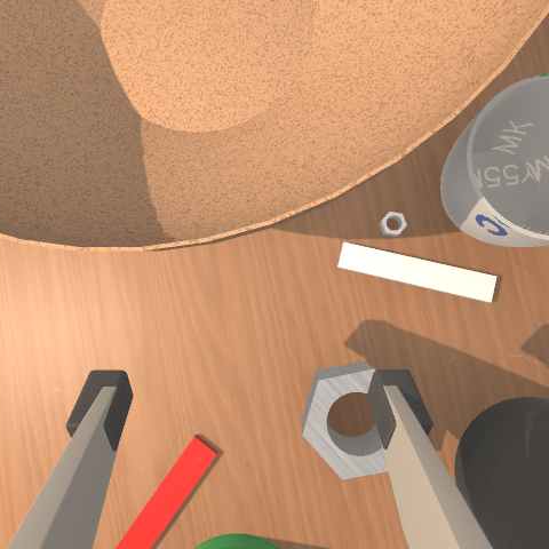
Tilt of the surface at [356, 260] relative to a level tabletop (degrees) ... 0 degrees
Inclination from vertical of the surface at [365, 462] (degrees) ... 89 degrees
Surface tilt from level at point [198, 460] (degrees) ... 0 degrees
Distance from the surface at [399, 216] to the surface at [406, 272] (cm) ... 2.5 centimetres
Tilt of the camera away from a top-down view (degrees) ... 5 degrees
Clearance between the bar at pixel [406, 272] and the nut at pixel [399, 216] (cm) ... 0.8 centimetres
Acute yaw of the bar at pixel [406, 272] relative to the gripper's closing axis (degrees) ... 14 degrees
